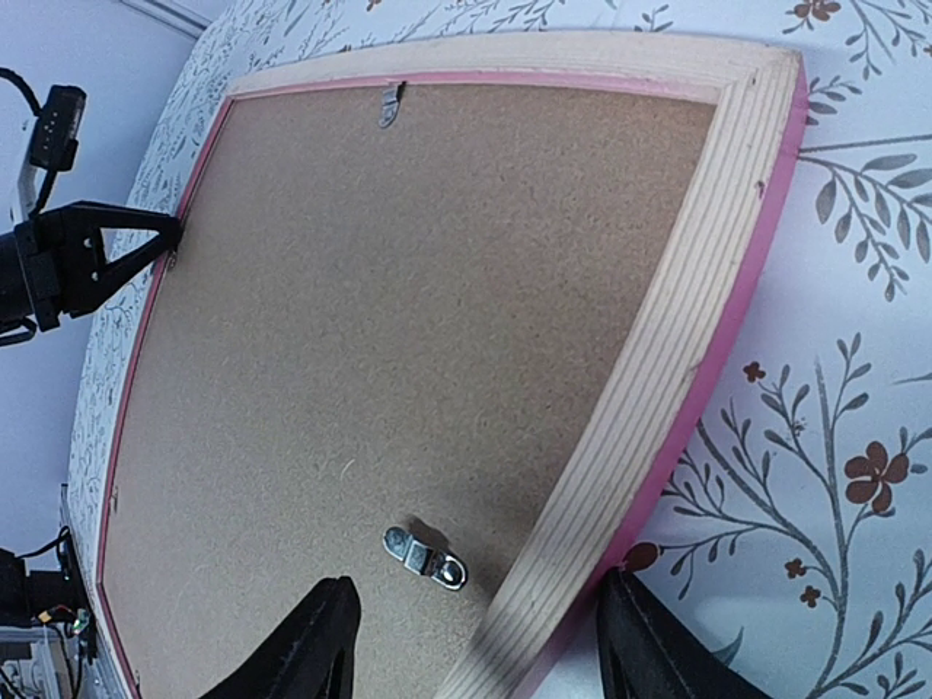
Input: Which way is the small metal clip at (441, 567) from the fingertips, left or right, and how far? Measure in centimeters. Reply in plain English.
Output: It's 0.8 cm left.
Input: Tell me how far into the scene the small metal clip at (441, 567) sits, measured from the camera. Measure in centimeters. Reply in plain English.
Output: Somewhere near 11.4 cm.
